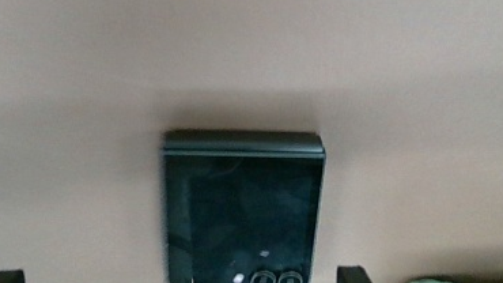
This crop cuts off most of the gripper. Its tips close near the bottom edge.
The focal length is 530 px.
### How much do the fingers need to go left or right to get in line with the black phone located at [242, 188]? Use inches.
0.9 inches to the right.

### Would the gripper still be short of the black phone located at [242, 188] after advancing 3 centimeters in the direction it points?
Yes.

